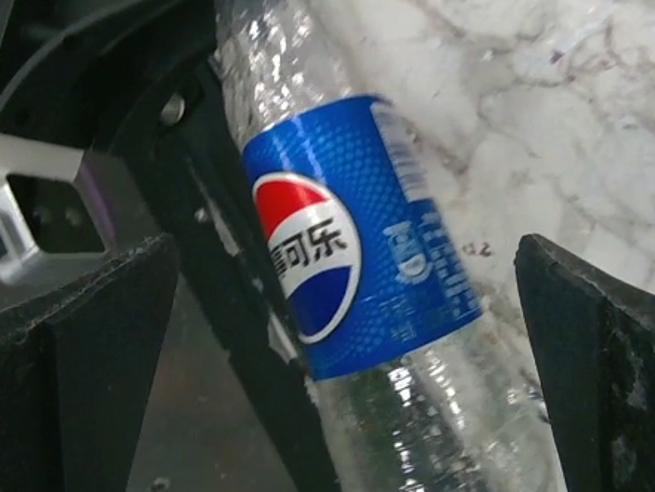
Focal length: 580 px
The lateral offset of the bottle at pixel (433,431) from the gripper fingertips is 1.0 inches to the right.
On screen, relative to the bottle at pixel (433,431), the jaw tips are higher.
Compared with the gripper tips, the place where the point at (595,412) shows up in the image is lower.
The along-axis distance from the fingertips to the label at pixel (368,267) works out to 0.3 inches.
